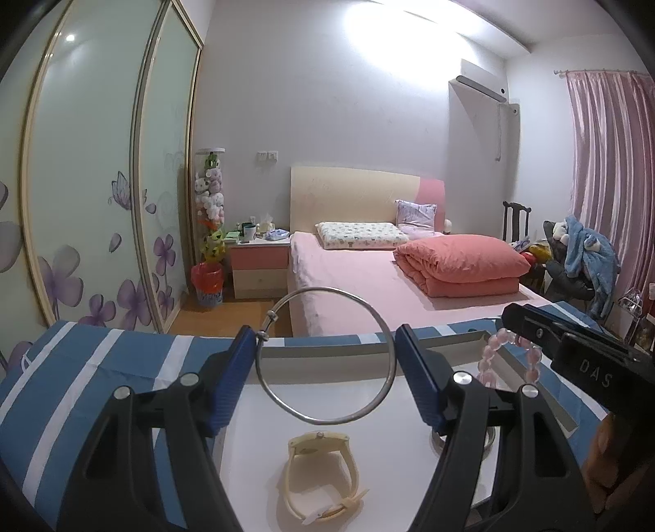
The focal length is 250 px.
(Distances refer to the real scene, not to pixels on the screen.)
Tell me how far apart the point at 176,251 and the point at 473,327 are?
1.926 meters

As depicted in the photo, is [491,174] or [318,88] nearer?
[318,88]

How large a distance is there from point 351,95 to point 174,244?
1927 millimetres

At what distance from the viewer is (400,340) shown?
4.24 inches

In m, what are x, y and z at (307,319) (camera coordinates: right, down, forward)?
(-0.080, 0.211, 1.002)

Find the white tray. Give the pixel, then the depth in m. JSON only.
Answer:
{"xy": [368, 358], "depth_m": 0.274}

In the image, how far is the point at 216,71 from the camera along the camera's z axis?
1.539 m

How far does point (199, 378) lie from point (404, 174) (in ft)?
7.705

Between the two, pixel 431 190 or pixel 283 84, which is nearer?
pixel 283 84

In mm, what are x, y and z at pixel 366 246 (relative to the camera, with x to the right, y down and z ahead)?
(281, -145, 1769)

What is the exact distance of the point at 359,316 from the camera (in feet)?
3.210

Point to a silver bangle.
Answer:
(325, 356)

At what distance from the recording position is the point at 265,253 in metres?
1.821

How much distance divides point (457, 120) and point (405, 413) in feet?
9.279

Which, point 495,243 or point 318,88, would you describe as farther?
point 318,88

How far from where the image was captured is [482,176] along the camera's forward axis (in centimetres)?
231.2

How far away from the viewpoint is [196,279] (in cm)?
167.8

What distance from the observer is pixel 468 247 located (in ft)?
3.847

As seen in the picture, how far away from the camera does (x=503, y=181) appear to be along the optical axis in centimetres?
238.4
